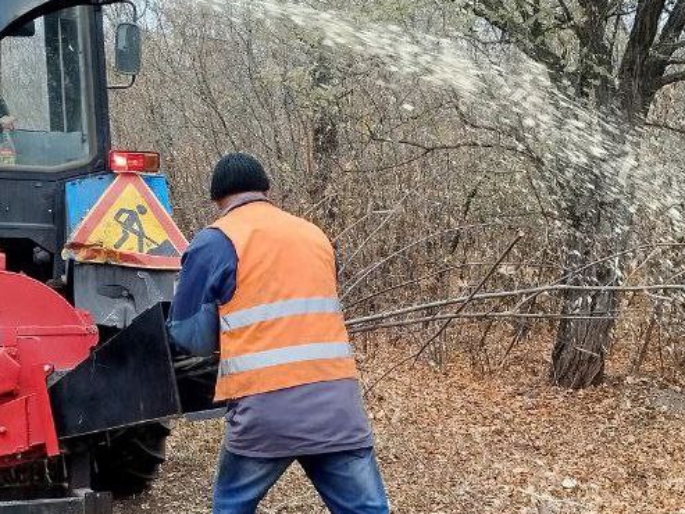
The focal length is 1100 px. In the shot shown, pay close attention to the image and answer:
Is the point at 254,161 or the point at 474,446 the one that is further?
the point at 474,446

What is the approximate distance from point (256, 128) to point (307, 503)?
5721mm

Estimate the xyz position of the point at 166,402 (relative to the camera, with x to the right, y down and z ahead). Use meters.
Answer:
(-0.60, 0.49, 3.73)

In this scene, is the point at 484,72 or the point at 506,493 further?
the point at 484,72

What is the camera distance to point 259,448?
11.6 ft

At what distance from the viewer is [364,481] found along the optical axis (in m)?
3.52

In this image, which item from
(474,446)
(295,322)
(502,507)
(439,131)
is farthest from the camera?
(439,131)

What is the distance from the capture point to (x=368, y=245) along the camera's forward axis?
26.1 feet

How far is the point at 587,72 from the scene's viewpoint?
653 cm

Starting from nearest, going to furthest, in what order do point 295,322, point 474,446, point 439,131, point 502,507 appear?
point 295,322
point 502,507
point 474,446
point 439,131

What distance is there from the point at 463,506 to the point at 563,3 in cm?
297

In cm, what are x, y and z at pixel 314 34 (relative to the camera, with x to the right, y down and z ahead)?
(-18, -142, 712)

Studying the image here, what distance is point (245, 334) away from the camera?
3.53 metres

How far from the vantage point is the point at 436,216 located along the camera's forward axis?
767 centimetres

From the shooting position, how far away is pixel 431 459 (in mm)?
6036

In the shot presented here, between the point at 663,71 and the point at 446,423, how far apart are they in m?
2.58

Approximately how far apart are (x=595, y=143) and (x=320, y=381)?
138 inches

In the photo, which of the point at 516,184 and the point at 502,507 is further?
the point at 516,184

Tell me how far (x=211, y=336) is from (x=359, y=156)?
15.2ft

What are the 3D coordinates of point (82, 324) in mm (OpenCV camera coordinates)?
(-946, 246, 4011)

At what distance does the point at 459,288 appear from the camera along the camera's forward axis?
7480 millimetres

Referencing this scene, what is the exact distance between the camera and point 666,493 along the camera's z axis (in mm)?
5460

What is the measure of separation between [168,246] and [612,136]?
113 inches
